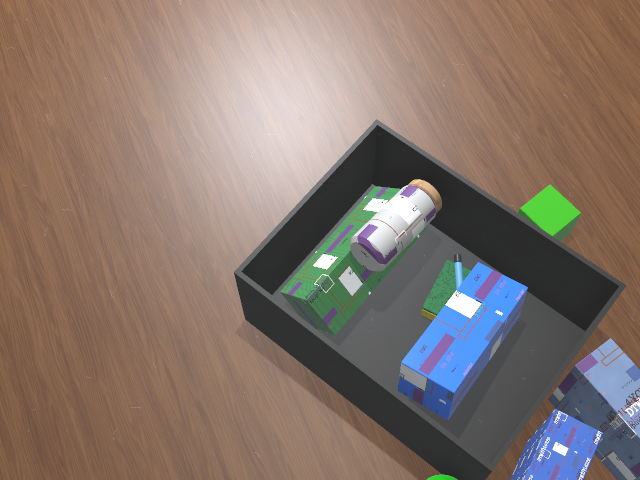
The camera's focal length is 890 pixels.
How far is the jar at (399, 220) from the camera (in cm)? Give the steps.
True size ≈ 14.8 cm
Edge pixels: (358, 262), (433, 187)
Apparent size = √((433 - 358)² + (262 - 187)²) = 106 px
Depth = focal length · true size / apparent size = 890 · 14.8 / 106 = 124.3 cm
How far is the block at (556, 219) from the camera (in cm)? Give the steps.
True size ≈ 7.7 cm
Edge pixels: (533, 197), (570, 232)
Apparent size = √((570 - 533)² + (232 - 197)²) = 51 px
Depth = focal length · true size / apparent size = 890 · 7.7 / 51 = 134.4 cm
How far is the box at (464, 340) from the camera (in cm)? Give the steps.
True size ≈ 9.1 cm
Edge pixels: (434, 319), (490, 358)
Apparent size = √((490 - 434)² + (358 - 319)²) = 68 px
Depth = focal length · true size / apparent size = 890 · 9.1 / 68 = 119.1 cm
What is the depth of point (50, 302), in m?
1.310
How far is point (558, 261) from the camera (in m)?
1.183
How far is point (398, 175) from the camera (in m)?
1.308
